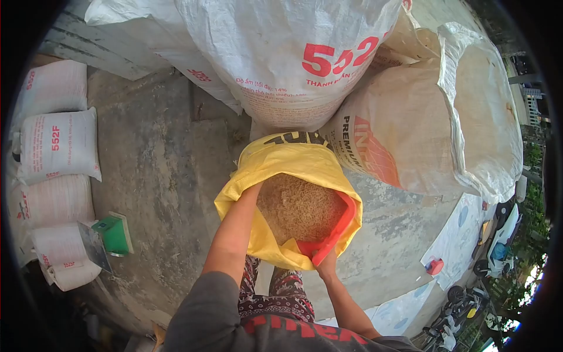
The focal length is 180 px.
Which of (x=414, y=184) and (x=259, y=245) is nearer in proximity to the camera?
(x=414, y=184)

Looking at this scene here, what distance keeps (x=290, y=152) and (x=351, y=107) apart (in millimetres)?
256

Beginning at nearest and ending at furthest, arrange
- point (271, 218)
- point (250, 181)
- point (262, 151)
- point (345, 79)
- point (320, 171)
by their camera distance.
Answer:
point (345, 79) → point (250, 181) → point (320, 171) → point (262, 151) → point (271, 218)

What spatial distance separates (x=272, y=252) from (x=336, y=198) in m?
0.248

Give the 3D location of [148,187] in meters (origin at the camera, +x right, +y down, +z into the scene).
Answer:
(-0.876, 0.047, 0.935)

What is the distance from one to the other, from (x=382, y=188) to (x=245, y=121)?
3.418 feet

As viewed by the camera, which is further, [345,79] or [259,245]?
[259,245]

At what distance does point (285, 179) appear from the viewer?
558 millimetres

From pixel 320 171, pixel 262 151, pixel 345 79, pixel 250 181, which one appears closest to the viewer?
pixel 345 79

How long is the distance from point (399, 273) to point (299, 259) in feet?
5.434

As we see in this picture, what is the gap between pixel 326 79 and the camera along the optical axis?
0.260 m

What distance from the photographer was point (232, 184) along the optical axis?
389mm

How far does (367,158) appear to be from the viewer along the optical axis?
1.511ft

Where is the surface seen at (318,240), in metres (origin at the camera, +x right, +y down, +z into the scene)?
(0.120, 0.202, 0.567)

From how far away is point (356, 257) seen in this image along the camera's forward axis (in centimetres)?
128.0

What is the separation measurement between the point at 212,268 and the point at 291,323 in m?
0.161

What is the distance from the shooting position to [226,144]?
39.57 inches

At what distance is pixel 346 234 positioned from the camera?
1.825 feet

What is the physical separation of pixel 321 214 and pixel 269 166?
0.234m

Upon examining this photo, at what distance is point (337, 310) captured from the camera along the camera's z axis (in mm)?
351

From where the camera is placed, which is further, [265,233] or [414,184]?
[265,233]

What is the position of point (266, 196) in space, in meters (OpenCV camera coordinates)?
(-0.054, 0.057, 0.618)

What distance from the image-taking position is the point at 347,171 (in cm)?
113.0
